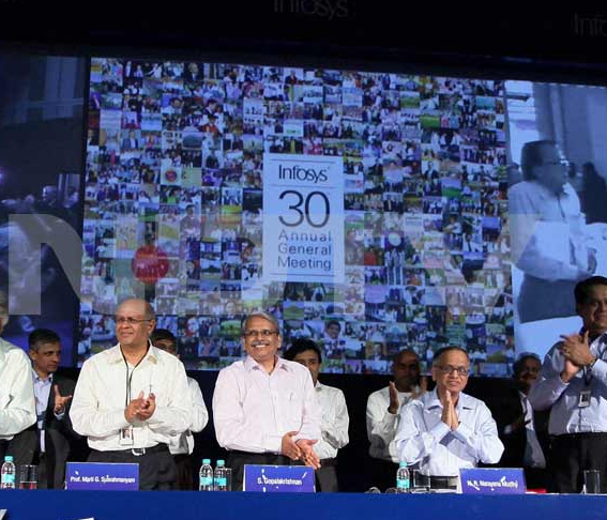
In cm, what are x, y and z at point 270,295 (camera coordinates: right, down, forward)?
(-19, 20, 597)

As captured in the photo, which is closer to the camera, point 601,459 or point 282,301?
point 601,459

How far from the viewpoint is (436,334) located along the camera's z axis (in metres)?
6.04

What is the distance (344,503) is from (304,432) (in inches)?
48.2

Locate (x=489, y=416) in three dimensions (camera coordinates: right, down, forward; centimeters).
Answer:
(77, 65, 440)

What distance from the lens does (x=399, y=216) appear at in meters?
6.12

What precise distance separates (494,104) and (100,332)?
263cm

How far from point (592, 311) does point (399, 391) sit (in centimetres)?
158

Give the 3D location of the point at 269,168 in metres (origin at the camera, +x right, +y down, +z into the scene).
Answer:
(-0.19, -0.52, 6.04)

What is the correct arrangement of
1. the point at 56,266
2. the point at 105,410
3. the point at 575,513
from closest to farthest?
the point at 575,513
the point at 105,410
the point at 56,266

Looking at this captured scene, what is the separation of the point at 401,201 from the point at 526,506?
3187 mm

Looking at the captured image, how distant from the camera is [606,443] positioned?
4.32 metres

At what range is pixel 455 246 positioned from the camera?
6126 mm

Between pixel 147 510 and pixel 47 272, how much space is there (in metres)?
3.06

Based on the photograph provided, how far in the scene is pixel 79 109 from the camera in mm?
5899

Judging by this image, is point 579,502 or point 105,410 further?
point 105,410

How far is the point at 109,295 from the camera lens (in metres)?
5.81

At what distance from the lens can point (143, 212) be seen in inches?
232

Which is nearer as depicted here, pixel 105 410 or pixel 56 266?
pixel 105 410

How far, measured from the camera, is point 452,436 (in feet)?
13.8

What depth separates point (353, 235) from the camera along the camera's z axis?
6076 mm

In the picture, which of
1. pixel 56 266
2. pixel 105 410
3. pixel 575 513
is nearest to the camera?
pixel 575 513

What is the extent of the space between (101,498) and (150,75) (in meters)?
3.49
